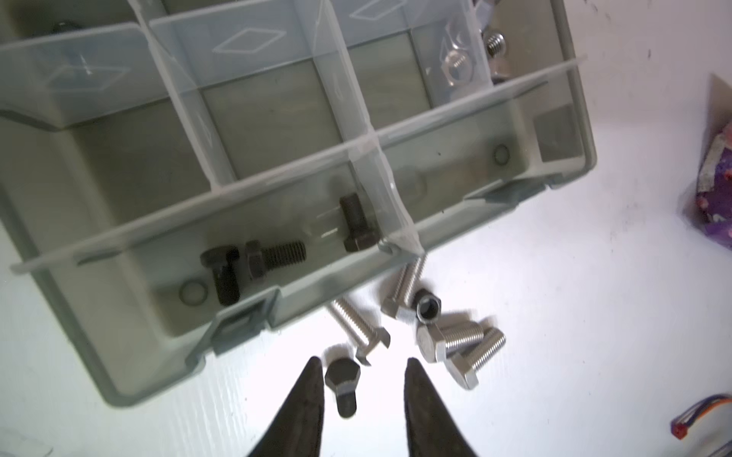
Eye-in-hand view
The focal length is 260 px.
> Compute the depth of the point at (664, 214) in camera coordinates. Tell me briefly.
26.3cm from the camera.
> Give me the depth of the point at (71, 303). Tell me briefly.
About 10.7cm.
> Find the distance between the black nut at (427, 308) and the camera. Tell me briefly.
19.6cm from the camera.
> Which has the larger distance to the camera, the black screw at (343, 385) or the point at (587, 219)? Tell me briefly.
I'd go with the point at (587, 219).
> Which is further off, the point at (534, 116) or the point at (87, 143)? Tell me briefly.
The point at (534, 116), it's more distant.
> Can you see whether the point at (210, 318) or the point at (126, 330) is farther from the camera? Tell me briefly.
The farther one is the point at (210, 318).
